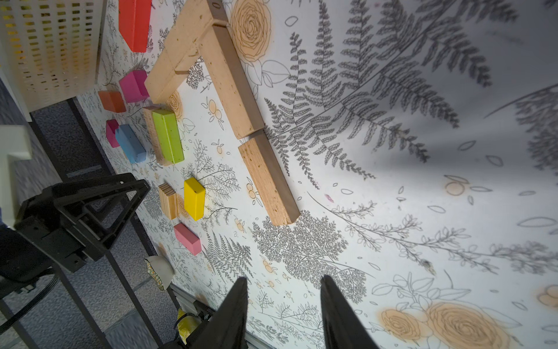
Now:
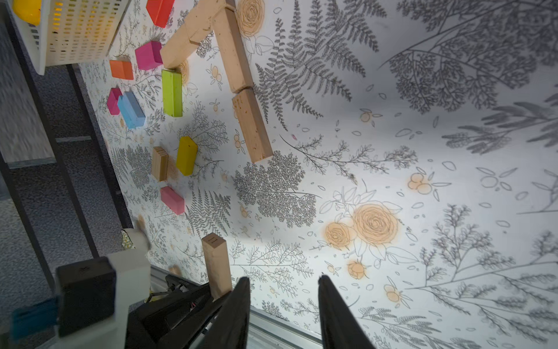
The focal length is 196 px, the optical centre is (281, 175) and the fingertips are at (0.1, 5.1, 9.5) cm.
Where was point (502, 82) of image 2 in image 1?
out of view
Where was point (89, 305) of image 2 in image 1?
out of view
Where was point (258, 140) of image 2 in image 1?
[279, 201]
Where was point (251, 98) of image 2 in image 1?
[264, 146]
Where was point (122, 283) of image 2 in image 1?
out of view
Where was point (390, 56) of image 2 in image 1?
[518, 95]
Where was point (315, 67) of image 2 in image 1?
[361, 107]
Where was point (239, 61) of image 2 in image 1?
[242, 100]
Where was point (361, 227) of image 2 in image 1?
[440, 326]
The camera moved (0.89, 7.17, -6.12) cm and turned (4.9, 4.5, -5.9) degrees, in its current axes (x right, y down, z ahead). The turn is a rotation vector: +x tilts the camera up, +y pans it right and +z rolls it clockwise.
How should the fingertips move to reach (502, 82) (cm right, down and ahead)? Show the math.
Match in image 1: out of view, so can't triangulate
Estimated depth ~ 12.2 cm
Right of the camera ~ 13.8 cm
Down from the camera ~ -5.4 cm
From the fingertips = (right, down, depth) - fingertips = (13.8, -5.4, 12.2) - (0.1, 5.1, 9.5) = (13.7, -10.5, 2.7) cm
Is that point where the fingertips would close? no
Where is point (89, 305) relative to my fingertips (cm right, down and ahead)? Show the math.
Match in image 1: out of view, so can't triangulate
Estimated depth ~ 12.4 cm
Right of the camera ~ -12.2 cm
Down from the camera ~ 7.7 cm
From the fingertips = (right, down, depth) - fingertips = (-12.2, 7.7, 12.4) - (0.1, 5.1, 9.5) = (-12.3, 2.6, 2.9) cm
Is that point where the fingertips would close? no
